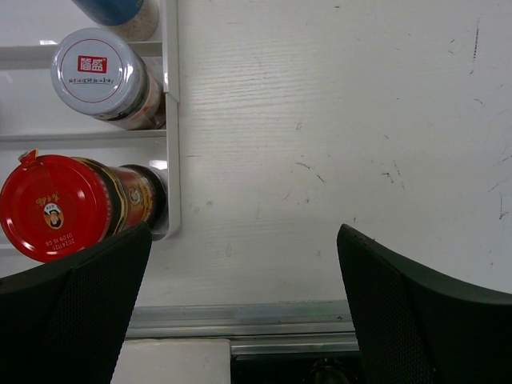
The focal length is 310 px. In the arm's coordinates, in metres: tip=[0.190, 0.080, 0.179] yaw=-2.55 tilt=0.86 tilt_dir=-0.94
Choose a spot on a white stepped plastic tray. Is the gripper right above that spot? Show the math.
White stepped plastic tray: pixel (36, 120)
Going straight down, the gripper lands at: (257, 209)
Gap right in the picture ≈ -0.226 m
Gap up in the picture ≈ 0.088 m
Picture right, in the arm's axes = (cos(yaw), sin(yaw)) = (cos(-2.55), sin(-2.55)) = (-0.830, -0.558)
Picture up, in the arm's axes = (-sin(yaw), cos(yaw)) = (0.558, -0.830)
Move = gap right × picture right + gap up × picture up = -0.226 × (-0.830, -0.558) + 0.088 × (0.558, -0.830) = (0.237, 0.053) m
Target = tip + move = (0.190, 0.080) + (0.237, 0.053) = (0.427, 0.133) m
Length of the move = √(0.237² + 0.053²) = 0.243 m
Lined up (within 0.02 m)? 0.243 ≥ 0.02, so no
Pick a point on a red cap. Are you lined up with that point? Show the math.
Red cap: pixel (54, 198)
Going straight down, the gripper lands at: (257, 209)
Gap right in the picture ≈ -0.111 m
Gap up in the picture ≈ 0.014 m
Picture right, in the arm's axes = (cos(yaw), sin(yaw)) = (cos(-2.55), sin(-2.55)) = (-0.830, -0.558)
Picture up, in the arm's axes = (-sin(yaw), cos(yaw)) = (0.558, -0.830)
Move = gap right × picture right + gap up × picture up = -0.111 × (-0.830, -0.558) + 0.014 × (0.558, -0.830) = (0.100, 0.050) m
Target = tip + move = (0.190, 0.080) + (0.100, 0.050) = (0.290, 0.130) m
Length of the move = √(0.100² + 0.050²) = 0.112 m
Lined up (within 0.02 m)? 0.112 ≥ 0.02, so no
